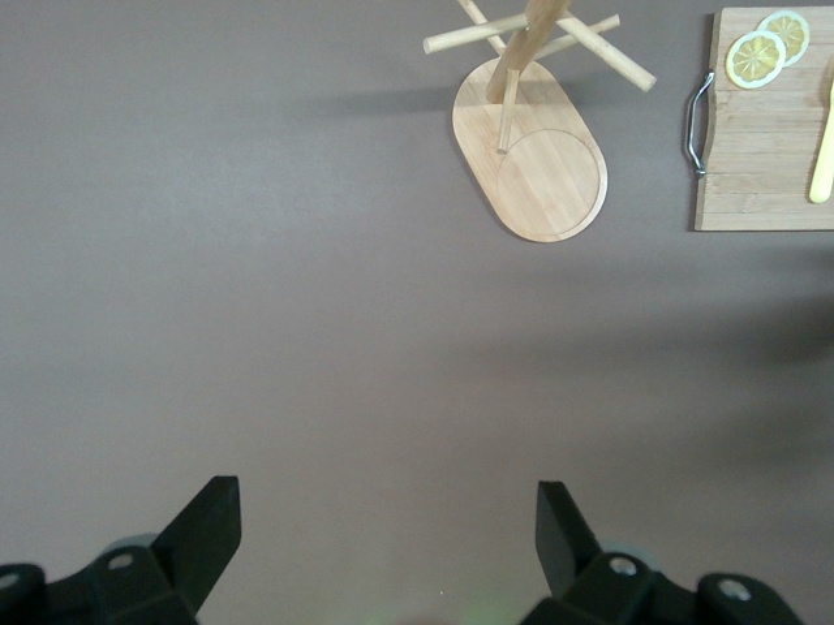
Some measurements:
(1) Give the distance from the end effector fingertips to the pale dowel near 482,31.
A: 16.0 centimetres
B: 31.3 centimetres
Solution: B
